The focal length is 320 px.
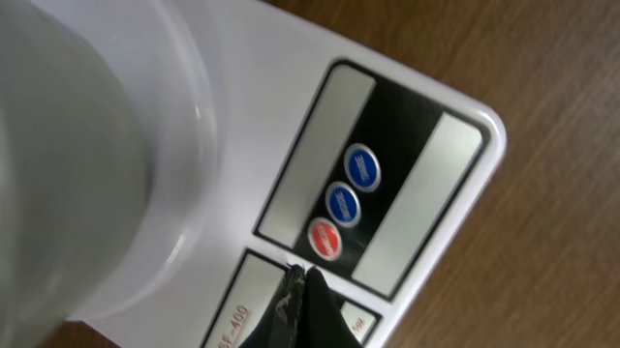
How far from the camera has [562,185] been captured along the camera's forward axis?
10.8 cm

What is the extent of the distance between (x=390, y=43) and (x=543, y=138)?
0.207ft

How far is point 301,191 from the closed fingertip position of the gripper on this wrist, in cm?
3.1

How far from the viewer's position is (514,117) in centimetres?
10.9

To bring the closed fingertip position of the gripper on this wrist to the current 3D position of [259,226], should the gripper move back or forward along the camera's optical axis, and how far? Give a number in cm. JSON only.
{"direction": "forward", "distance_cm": 1.9}

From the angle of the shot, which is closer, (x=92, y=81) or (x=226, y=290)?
(x=92, y=81)

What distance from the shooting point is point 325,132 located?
10.5 centimetres

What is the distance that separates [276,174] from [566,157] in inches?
3.94

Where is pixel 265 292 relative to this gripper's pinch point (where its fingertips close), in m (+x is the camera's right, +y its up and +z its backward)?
(-0.016, -0.011, -0.024)

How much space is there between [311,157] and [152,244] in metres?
0.060

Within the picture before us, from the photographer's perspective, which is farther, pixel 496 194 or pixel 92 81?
pixel 496 194

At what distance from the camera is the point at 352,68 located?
0.100 metres

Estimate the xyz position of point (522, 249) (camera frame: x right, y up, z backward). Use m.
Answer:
(0.078, -0.028, -0.114)

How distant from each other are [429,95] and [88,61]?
0.101 m

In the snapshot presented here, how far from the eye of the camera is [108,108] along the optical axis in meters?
0.088

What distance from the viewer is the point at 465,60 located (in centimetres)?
11.1

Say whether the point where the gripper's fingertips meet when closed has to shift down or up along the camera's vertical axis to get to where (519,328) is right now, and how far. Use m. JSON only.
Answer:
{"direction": "down", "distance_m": 0.025}

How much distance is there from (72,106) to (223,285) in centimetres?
7.8

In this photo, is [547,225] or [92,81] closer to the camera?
[92,81]

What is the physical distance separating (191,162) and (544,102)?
0.121 m

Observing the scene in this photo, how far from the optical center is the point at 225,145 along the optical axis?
4.29 inches

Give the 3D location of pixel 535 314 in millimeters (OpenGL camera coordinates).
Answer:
(84, -52, -116)

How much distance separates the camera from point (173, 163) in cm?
9.8

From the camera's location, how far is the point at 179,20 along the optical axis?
0.099 meters

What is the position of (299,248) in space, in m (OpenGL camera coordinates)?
(-0.004, -0.027, -0.114)
